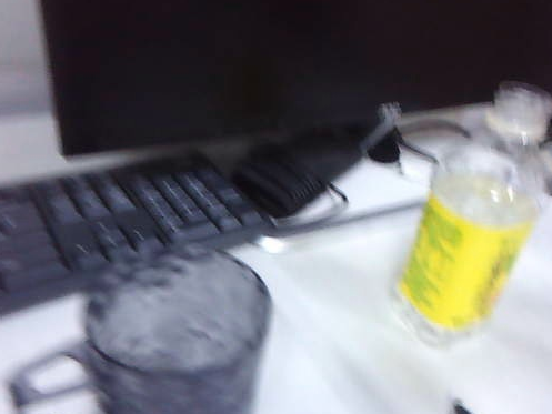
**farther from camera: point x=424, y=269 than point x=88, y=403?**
yep

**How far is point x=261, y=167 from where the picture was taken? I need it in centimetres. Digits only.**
45.0

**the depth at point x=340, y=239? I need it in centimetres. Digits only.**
42.9

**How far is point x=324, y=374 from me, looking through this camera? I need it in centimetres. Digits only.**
30.5

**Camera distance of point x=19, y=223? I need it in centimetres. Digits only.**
36.6

